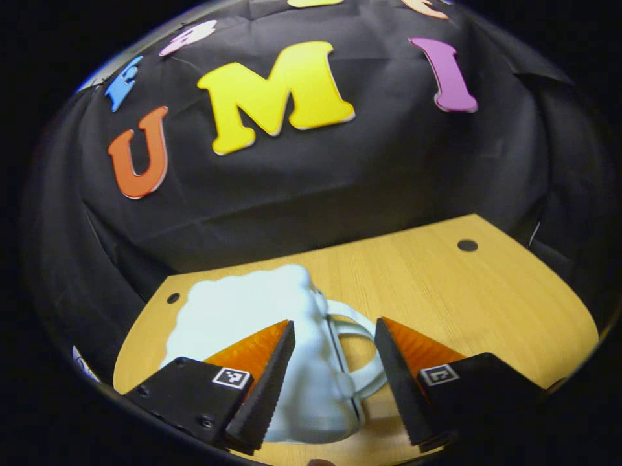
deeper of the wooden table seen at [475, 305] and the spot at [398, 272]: The spot at [398, 272]
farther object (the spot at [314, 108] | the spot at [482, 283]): The spot at [314, 108]
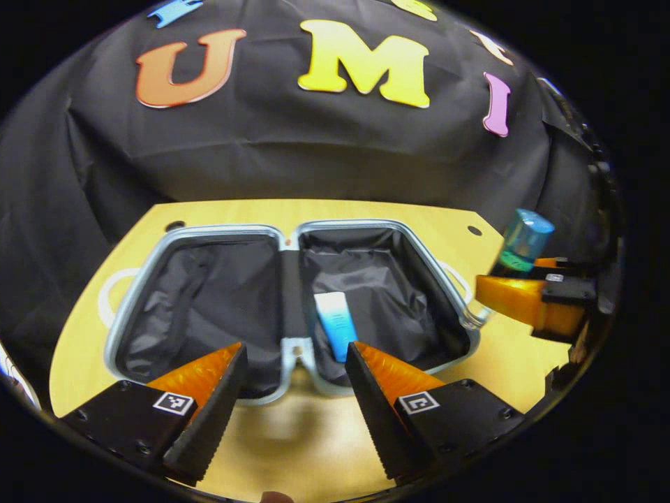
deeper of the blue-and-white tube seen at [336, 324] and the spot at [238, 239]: The spot at [238, 239]
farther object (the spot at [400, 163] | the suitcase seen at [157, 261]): The spot at [400, 163]
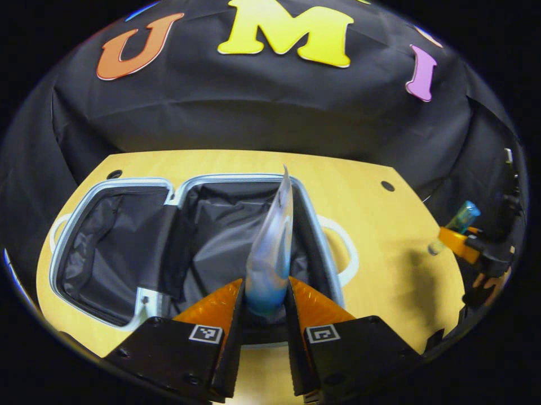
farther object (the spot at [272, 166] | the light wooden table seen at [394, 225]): The spot at [272, 166]
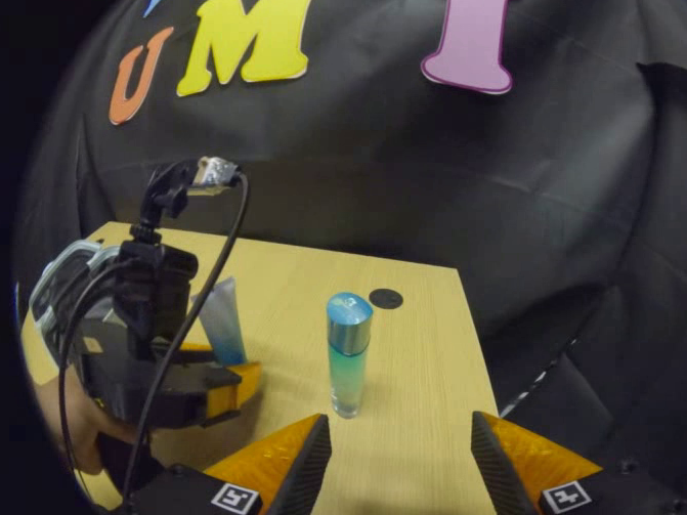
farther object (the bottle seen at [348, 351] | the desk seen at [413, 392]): The desk
